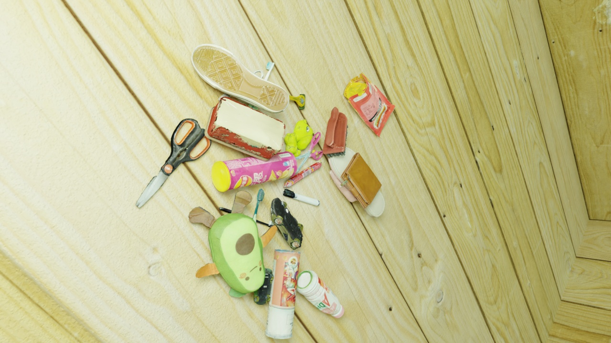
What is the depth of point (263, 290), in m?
1.078
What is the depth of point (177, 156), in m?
0.932
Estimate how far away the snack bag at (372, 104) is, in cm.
136.4
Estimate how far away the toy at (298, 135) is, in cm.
117.6
